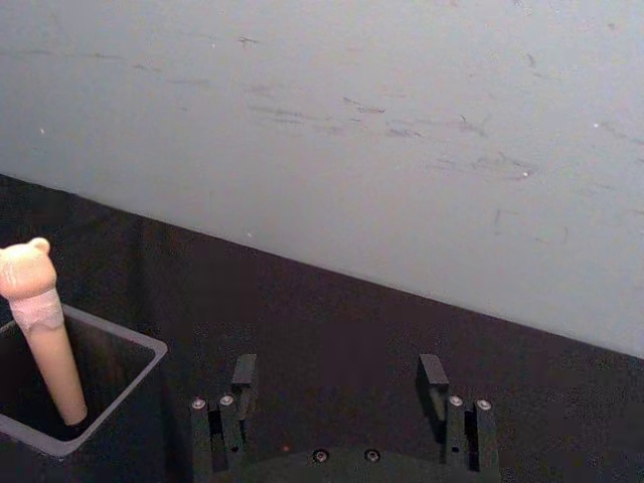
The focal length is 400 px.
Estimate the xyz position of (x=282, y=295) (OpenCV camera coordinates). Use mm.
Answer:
(-37, 54, 398)

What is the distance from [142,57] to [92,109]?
99mm

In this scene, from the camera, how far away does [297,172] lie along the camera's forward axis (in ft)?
1.37

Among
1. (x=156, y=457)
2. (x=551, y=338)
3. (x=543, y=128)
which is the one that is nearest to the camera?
(x=156, y=457)

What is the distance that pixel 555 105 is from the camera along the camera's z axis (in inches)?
12.78

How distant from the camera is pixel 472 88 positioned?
1.104 feet

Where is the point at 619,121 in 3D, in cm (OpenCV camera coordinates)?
(24.3, -9.8, 31.8)

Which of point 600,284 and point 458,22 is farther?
point 600,284

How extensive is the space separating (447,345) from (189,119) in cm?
35.1

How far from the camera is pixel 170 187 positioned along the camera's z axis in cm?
47.4

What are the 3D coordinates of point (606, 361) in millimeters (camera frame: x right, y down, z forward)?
(278, 117, 381)

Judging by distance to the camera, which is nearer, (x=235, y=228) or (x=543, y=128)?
(x=543, y=128)

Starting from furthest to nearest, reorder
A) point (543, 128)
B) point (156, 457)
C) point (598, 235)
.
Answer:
point (598, 235), point (543, 128), point (156, 457)

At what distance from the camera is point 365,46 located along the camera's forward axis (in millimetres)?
346

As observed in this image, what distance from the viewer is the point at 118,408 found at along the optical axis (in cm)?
13.4

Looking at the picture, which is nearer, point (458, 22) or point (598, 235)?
point (458, 22)

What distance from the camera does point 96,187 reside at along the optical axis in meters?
0.51

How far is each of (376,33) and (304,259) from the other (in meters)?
0.24

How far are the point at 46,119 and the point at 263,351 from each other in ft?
1.33

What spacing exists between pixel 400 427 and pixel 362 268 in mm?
190

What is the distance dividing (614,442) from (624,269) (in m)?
0.15

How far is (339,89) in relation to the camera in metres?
0.37

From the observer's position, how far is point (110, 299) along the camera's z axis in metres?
0.36
